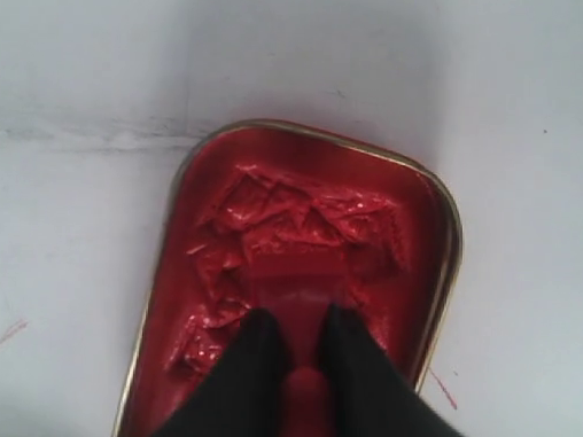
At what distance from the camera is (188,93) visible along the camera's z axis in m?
0.167

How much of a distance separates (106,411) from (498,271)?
0.133m

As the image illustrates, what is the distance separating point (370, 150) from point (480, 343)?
7.3 cm

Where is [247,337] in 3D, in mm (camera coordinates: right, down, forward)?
(-8, 21, 102)

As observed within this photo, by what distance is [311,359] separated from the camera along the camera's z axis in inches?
4.35

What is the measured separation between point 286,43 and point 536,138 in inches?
3.19

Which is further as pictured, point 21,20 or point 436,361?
point 436,361

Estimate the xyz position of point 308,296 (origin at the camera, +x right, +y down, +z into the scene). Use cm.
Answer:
(0.3, 1.6, 11.9)

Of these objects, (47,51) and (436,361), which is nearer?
(47,51)

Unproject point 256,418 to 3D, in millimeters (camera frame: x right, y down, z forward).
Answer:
(-5, 28, 80)

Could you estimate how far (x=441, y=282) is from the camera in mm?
177

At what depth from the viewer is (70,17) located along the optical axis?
0.533ft

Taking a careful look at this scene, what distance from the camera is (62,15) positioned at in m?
0.162

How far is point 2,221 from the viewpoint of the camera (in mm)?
173

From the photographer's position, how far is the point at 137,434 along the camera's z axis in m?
0.184

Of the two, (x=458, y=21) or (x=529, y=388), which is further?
(x=529, y=388)

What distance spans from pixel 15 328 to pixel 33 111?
6.8cm

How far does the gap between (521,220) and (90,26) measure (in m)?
0.142

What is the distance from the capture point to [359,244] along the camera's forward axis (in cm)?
17.3

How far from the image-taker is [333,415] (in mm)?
100

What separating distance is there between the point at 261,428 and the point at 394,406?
19mm
